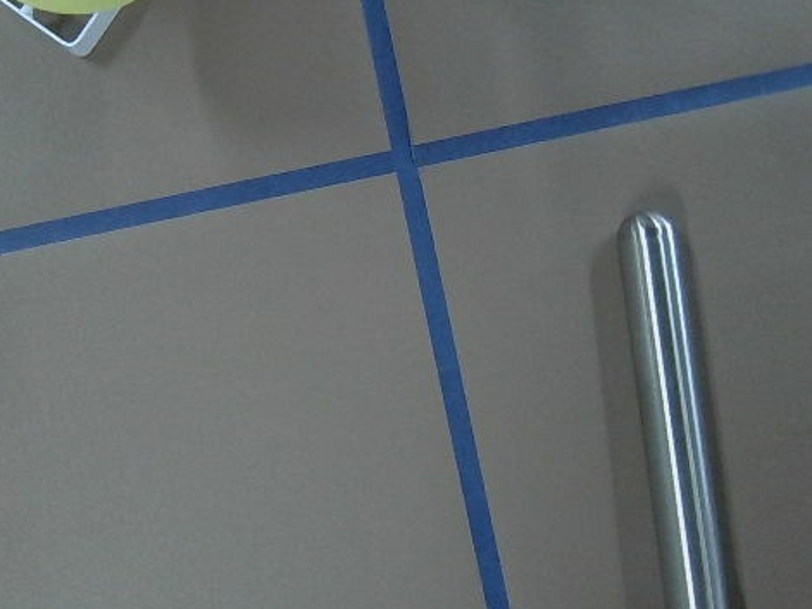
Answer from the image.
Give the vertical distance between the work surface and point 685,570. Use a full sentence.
Relative to the work surface, the height of point 685,570 is 0.7 inches.
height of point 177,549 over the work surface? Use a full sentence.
Measured up from the work surface, point 177,549 is at 0.0 inches.
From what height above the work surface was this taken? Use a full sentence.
The camera is 13.8 inches above the work surface.
